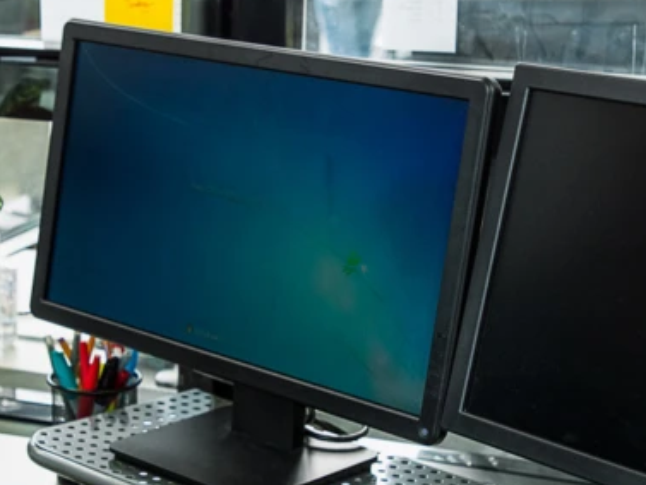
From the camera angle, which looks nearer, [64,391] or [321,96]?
[321,96]

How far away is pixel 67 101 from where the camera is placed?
151 cm

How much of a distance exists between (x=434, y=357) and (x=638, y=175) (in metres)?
0.23

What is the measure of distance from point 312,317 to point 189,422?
0.23 m

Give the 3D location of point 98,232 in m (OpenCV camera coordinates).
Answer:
(-0.22, -0.01, 1.51)

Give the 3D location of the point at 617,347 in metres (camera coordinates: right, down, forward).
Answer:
(0.22, 0.08, 1.17)

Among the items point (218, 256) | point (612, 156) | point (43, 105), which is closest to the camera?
point (612, 156)

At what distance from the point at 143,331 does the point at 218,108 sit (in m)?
0.23

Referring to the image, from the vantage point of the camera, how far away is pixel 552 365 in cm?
121

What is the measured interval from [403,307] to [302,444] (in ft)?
0.75

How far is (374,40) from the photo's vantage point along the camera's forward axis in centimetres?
171

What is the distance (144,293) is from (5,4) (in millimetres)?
580

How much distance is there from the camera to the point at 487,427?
126 centimetres

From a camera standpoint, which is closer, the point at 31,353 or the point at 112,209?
the point at 112,209

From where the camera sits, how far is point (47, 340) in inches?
66.0

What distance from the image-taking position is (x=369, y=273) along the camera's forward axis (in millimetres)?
1314

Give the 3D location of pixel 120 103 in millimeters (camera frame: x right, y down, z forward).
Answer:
(-193, -132, 1475)

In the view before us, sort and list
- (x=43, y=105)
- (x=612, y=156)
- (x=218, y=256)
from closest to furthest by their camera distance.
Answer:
(x=612, y=156), (x=218, y=256), (x=43, y=105)

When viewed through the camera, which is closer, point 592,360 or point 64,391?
point 592,360

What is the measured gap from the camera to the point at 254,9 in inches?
68.5

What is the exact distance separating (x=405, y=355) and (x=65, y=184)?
0.42 m

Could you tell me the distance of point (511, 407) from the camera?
1.24m

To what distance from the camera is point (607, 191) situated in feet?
3.87
